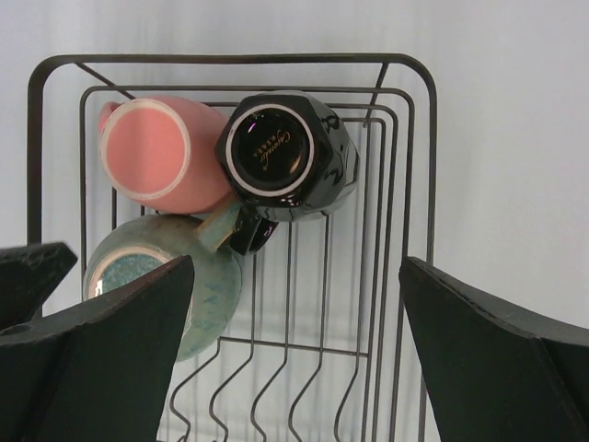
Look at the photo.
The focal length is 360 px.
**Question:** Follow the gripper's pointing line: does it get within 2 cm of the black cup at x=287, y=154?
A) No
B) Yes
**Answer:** B) Yes

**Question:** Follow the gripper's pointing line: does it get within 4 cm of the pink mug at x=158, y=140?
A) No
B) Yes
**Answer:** A) No

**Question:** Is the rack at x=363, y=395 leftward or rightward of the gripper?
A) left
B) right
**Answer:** B) right

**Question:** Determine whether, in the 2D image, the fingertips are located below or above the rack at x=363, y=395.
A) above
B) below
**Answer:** A) above

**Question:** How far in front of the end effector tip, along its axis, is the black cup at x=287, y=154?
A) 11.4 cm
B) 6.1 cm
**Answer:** B) 6.1 cm

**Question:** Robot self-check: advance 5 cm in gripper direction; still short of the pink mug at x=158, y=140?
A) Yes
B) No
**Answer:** A) Yes

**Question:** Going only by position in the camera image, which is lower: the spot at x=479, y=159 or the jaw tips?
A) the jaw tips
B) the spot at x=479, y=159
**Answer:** A) the jaw tips

